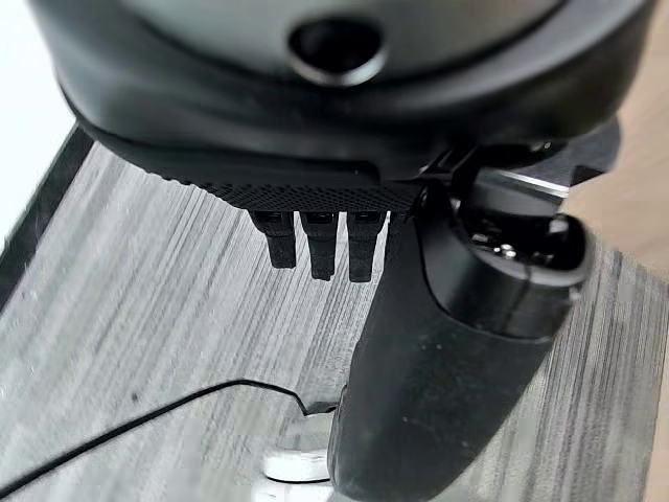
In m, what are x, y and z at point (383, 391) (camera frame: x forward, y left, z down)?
(0.080, -0.009, 0.032)

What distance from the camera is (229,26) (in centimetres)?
4.5

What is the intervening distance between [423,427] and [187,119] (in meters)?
0.082

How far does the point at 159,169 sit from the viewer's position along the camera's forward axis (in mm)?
67

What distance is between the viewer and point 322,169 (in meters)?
0.062

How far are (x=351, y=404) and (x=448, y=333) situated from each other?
0.155 ft

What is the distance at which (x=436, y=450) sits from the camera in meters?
0.080

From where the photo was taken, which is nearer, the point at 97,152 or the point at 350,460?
the point at 350,460

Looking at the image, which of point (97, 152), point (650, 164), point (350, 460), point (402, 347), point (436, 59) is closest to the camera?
point (436, 59)

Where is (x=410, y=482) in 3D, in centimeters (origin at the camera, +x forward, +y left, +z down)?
(9.0, -1.8, 6.3)

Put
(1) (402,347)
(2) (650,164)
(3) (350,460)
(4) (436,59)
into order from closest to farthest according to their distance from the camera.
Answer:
(4) (436,59) < (1) (402,347) < (3) (350,460) < (2) (650,164)

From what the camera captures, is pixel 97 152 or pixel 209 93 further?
pixel 97 152

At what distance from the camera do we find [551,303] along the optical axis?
0.054 metres

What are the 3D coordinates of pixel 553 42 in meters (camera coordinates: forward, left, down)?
(0.044, -0.029, -0.031)

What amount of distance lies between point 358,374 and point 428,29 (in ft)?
0.260

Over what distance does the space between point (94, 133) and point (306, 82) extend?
4.5 cm

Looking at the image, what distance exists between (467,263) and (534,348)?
0.073ft

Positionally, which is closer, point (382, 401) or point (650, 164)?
point (382, 401)

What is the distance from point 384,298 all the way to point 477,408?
0.032m

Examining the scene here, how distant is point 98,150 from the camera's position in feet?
1.381

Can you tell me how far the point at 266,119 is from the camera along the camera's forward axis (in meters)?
0.053

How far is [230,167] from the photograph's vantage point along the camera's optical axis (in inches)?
2.52

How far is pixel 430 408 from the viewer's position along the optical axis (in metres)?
0.074
